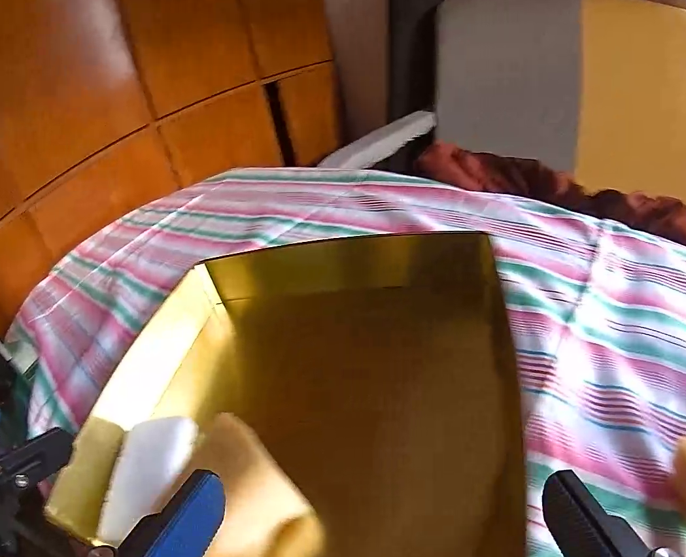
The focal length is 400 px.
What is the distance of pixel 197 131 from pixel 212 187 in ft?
1.141

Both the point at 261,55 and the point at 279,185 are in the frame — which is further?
the point at 261,55

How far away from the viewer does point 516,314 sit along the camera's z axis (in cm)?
28.6

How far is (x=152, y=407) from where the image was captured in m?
0.293

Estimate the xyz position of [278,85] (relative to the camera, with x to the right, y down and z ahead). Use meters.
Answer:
(-0.208, -0.613, 1.150)

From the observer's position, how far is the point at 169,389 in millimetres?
309

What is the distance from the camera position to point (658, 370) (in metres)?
0.213

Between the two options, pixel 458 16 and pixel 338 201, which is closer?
pixel 338 201

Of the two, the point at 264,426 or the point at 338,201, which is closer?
the point at 264,426

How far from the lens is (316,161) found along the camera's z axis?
1356mm

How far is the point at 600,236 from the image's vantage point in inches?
14.06

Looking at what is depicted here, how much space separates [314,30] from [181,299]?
126.2 cm

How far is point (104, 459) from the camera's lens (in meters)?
0.231

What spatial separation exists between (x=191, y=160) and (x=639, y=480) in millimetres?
1113

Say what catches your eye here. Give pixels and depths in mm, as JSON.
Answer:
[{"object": "gold tin", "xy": [364, 250], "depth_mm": 339}, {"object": "yellow sponge", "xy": [259, 520], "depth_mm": 164}, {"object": "white block", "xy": [150, 474], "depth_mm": 214}]

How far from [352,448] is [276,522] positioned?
72 millimetres

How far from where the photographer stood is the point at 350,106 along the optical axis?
56.19 inches

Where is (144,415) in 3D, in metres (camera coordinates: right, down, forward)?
(-0.163, 0.102, 0.282)
